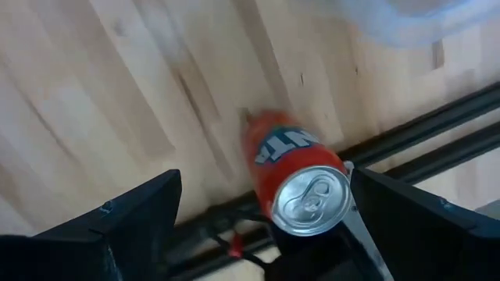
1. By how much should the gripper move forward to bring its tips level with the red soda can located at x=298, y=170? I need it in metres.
approx. 0.045 metres
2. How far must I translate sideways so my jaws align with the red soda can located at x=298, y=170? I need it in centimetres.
2.0 centimetres right
